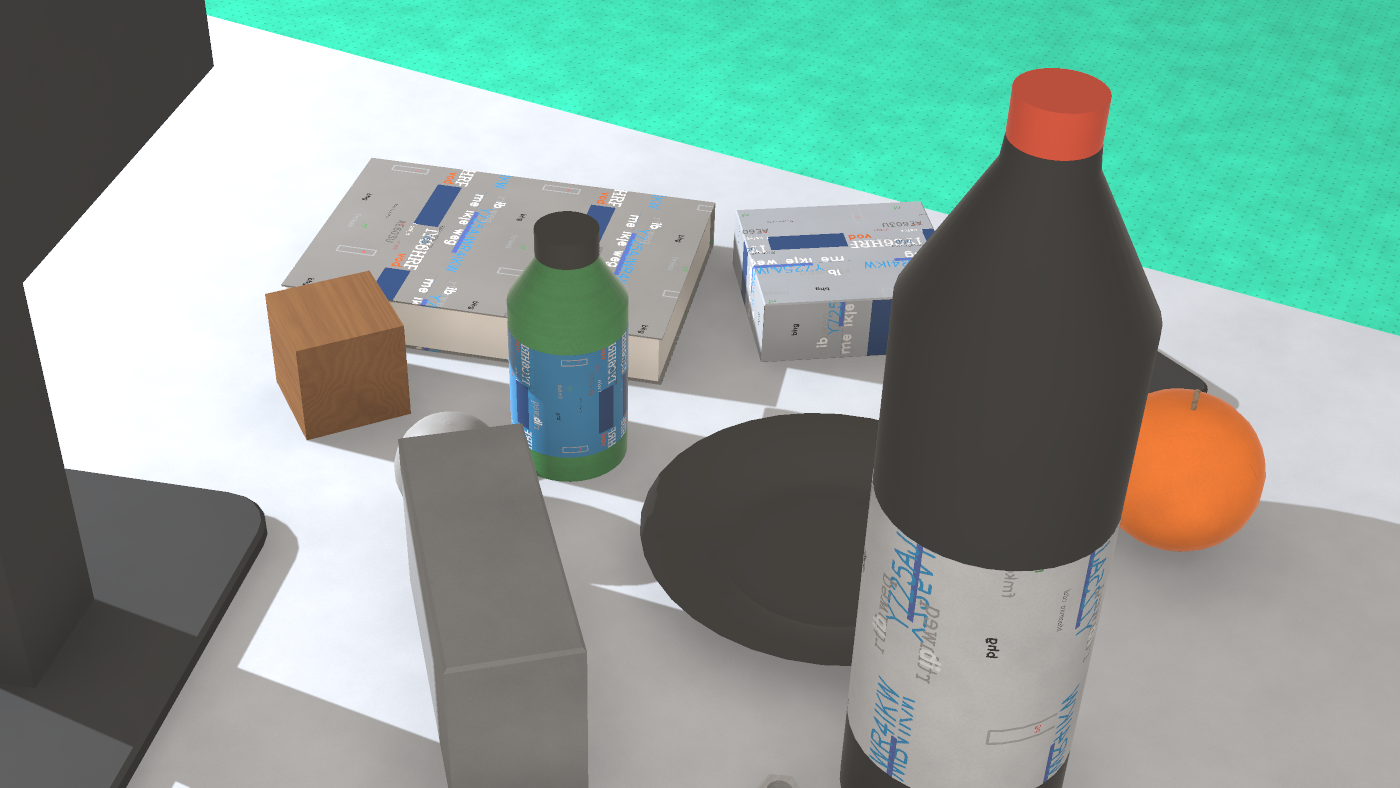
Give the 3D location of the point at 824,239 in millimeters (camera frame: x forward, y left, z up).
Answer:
(1005, -68, 84)

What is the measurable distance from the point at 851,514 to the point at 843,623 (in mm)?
75

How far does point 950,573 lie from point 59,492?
0.373 m

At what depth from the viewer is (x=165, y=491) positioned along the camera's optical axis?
86.0cm

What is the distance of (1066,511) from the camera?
604mm

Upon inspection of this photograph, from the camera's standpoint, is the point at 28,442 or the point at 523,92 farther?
the point at 523,92

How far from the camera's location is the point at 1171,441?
2.698 feet

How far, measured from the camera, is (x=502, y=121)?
3.867ft

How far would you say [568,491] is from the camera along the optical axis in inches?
34.82

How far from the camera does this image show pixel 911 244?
100.4 cm

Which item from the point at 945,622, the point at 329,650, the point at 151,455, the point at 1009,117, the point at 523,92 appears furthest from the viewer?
the point at 523,92

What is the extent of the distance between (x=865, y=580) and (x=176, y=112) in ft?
2.254

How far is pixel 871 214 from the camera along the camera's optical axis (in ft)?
3.372

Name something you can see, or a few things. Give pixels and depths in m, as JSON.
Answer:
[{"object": "block", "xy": [494, 612], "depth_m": 0.695}, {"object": "bottle", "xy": [569, 352], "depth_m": 0.845}]

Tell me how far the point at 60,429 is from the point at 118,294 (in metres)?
0.121

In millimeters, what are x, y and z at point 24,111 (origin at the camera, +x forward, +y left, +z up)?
(740, 271, 113)

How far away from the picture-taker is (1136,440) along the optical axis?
0.615 metres

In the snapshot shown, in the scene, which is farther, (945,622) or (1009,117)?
(945,622)
